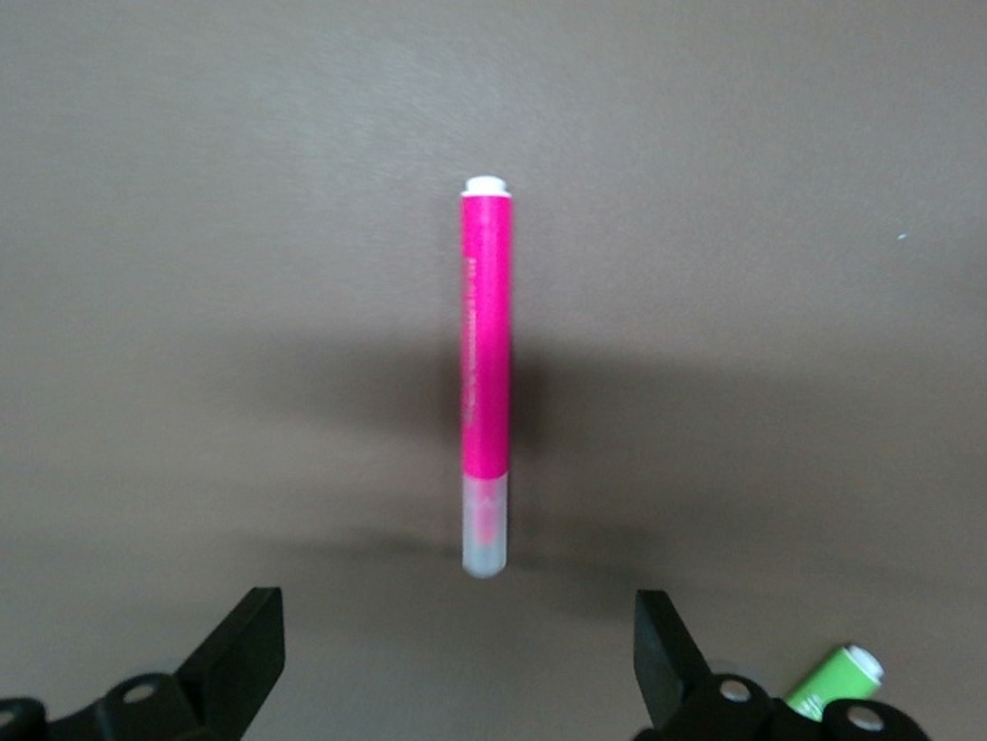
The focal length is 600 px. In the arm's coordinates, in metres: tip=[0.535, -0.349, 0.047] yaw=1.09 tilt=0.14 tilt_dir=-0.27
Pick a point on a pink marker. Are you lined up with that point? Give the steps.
Pink marker: at (485, 355)
Spot straight below the gripper: (465, 515)
Gap right in the image ~ 0.008 m
Gap up in the image ~ 0.060 m
Image right, in the arm's axes = (cos(yaw), sin(yaw)) = (cos(1.09), sin(1.09)) = (0.462, 0.887)
Image up, in the arm's axes = (-sin(yaw), cos(yaw)) = (-0.887, 0.462)
Move = gap right * image right + gap up * image up = 0.008 * (0.462, 0.887) + 0.060 * (-0.887, 0.462) = (-0.050, 0.035) m
New position = tip + move = (0.535, -0.349) + (-0.050, 0.035) = (0.485, -0.314) m
Length of the move = sqrt((-0.050)**2 + 0.035**2) = 0.061 m
Lined up (within 0.02 m)? 0.061 >= 0.02, so no
